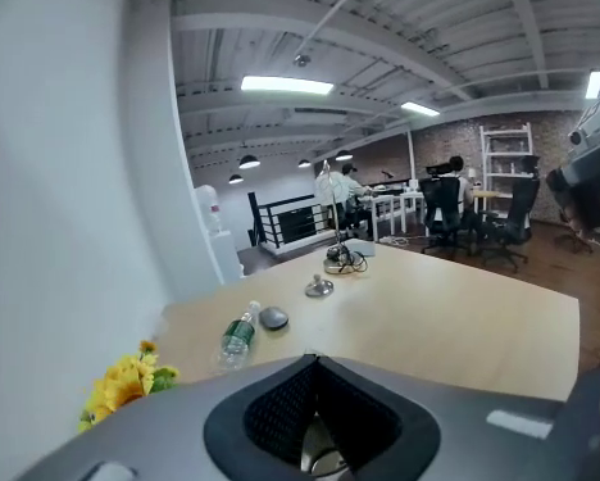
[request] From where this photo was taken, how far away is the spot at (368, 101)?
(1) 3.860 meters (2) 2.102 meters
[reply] (1)
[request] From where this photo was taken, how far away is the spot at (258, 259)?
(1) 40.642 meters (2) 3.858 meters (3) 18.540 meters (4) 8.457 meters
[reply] (2)
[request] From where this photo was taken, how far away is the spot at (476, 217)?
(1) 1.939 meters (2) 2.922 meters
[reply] (1)
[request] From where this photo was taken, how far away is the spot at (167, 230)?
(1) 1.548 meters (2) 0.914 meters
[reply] (2)
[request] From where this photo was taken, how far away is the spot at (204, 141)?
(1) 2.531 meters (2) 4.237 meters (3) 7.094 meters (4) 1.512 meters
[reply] (2)
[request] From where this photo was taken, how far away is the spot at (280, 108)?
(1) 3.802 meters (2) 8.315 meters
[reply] (1)
